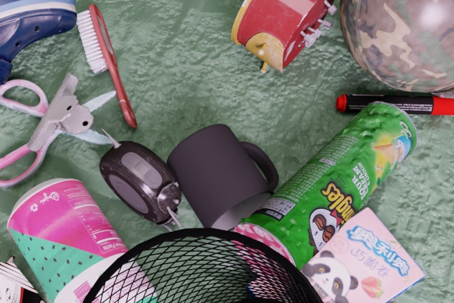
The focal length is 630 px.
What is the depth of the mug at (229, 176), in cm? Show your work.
Opposite edges: (197, 130), (252, 213)
Real span parallel to the image plane ≈ 10.4 cm
Apparent span = sqrt((252 - 197)^2 + (213 - 130)^2) = 100 px
Depth = focal length * real span / apparent span = 630 * 10.4 / 100 = 65.5 cm
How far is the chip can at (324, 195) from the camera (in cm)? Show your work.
Opposite edges: (265, 245), (407, 116)
Real span parallel to the image plane ≈ 19.1 cm
Apparent span = sqrt((407 - 265)^2 + (245 - 116)^2) = 192 px
Depth = focal length * real span / apparent span = 630 * 19.1 / 192 = 62.7 cm
